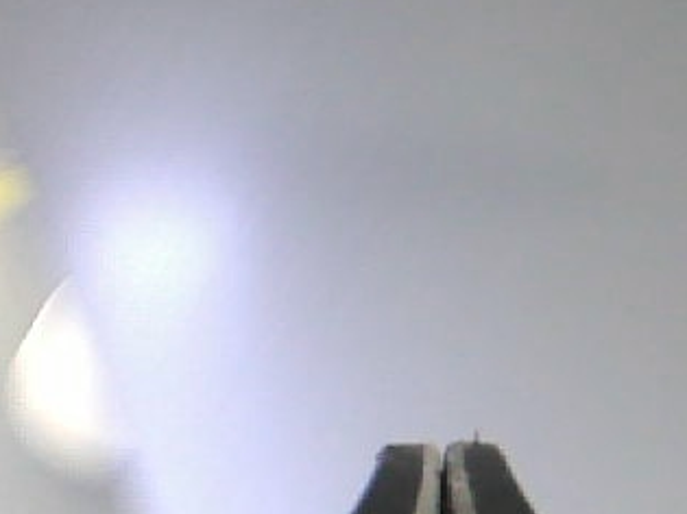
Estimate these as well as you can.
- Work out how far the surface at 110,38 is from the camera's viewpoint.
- ~32.2 cm
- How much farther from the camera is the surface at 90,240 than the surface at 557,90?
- ~9.3 cm
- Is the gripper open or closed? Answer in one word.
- Closed
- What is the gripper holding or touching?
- The gripper doesn't appear to be holding or touching anything.
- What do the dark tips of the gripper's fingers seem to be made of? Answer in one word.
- Rubber
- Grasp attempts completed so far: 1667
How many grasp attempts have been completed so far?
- So far, 1667 grasp attempts have been completed.
